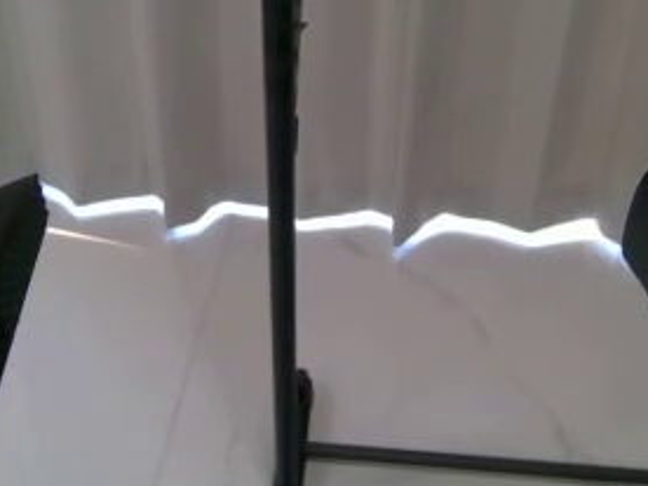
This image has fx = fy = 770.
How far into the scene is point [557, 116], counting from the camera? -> 129 cm
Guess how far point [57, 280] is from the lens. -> 125 cm
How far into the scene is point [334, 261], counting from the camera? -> 133 cm
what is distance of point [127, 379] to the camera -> 109 cm
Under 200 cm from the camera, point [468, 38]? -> yes
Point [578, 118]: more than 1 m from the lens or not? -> yes
